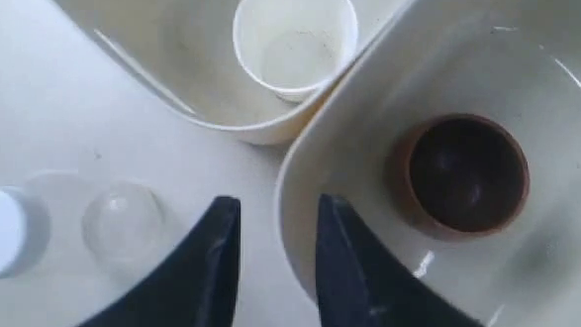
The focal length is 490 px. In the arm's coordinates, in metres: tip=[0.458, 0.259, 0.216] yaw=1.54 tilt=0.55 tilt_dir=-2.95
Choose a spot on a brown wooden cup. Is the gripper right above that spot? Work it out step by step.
Brown wooden cup: pixel (463, 175)
Spot straight below the gripper: (309, 209)
Gap right in the picture ~ 0.096 m
Gap up in the picture ~ 0.021 m
Picture right, in the arm's axes = (cos(yaw), sin(yaw)) = (cos(1.54), sin(1.54)) = (0.031, 1.000)
Picture up, in the arm's axes = (-sin(yaw), cos(yaw)) = (-1.000, 0.031)
Move = gap right * picture right + gap up * picture up = 0.096 * (0.031, 1.000) + 0.021 * (-1.000, 0.031) = (-0.018, 0.097) m
Goal = tip + move = (0.458, 0.259) + (-0.018, 0.097) = (0.440, 0.356) m
Distance to move = sqrt((-0.018)**2 + 0.097**2) = 0.099 m
Lined up (within 0.02 m)? 0.099 >= 0.02, so no
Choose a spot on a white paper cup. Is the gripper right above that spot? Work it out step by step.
White paper cup: pixel (296, 35)
Spot straight below the gripper: (309, 209)
Gap right in the picture ~ -0.018 m
Gap up in the picture ~ 0.124 m
Picture right, in the arm's axes = (cos(yaw), sin(yaw)) = (cos(1.54), sin(1.54)) = (0.031, 1.000)
Picture up, in the arm's axes = (-sin(yaw), cos(yaw)) = (-1.000, 0.031)
Move = gap right * picture right + gap up * picture up = -0.018 * (0.031, 1.000) + 0.124 * (-1.000, 0.031) = (-0.125, -0.014) m
Goal = tip + move = (0.458, 0.259) + (-0.125, -0.014) = (0.333, 0.245) m
Distance to move = sqrt((-0.125)**2 + (-0.014)**2) = 0.126 m
Lined up (within 0.02 m)? 0.126 >= 0.02, so no
